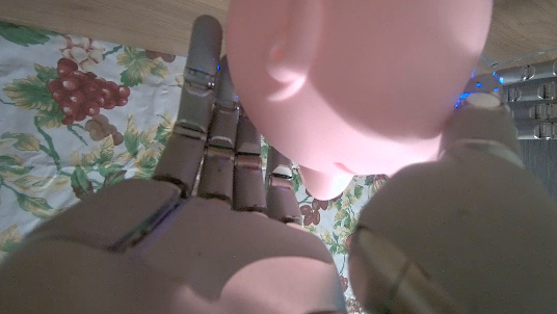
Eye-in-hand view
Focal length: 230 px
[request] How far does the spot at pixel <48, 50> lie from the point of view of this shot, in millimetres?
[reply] ~333 millimetres
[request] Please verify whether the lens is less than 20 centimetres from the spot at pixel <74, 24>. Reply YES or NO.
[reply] NO
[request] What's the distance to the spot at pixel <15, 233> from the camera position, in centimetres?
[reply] ~32.0 centimetres
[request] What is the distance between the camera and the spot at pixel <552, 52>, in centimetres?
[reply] ~38.6 centimetres
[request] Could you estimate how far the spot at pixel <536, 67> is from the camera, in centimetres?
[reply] ~24.0 centimetres
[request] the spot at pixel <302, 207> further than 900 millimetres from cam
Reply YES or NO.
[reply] NO
